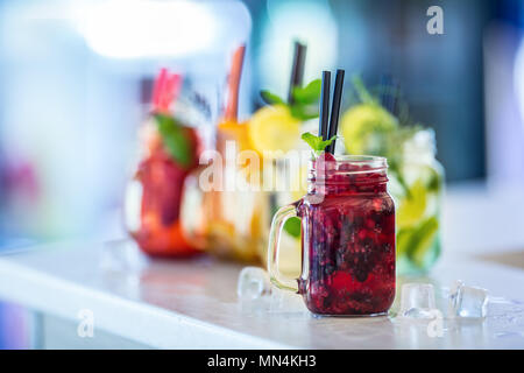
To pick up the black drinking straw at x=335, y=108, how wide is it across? About 7 millimeters.
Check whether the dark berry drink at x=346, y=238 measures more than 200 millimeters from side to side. No
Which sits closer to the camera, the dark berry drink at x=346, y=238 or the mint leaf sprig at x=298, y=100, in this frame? Pretty sure it's the dark berry drink.
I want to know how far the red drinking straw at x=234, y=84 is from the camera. The depth is 1193 millimeters.
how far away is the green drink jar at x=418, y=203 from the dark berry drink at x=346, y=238 210 millimeters
